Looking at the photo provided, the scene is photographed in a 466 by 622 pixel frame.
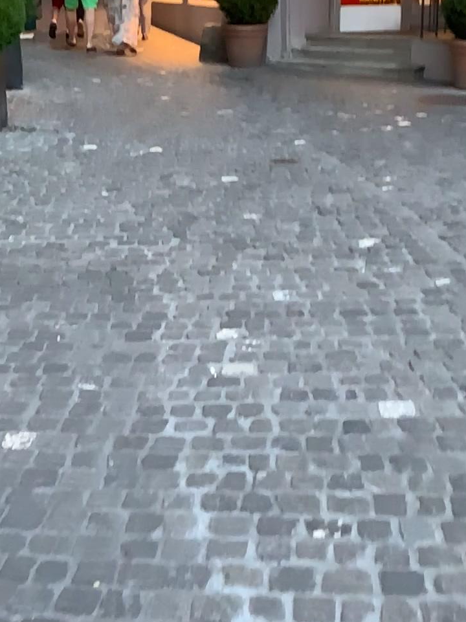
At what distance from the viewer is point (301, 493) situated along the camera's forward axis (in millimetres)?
2570

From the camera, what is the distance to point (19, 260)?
448cm

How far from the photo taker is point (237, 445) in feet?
9.30

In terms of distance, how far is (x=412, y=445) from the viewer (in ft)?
9.21

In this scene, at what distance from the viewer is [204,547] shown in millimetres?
2341

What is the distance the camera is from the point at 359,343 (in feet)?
11.6

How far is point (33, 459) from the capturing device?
108 inches

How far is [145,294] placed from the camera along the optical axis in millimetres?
4047

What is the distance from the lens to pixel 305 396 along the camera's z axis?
3129 mm
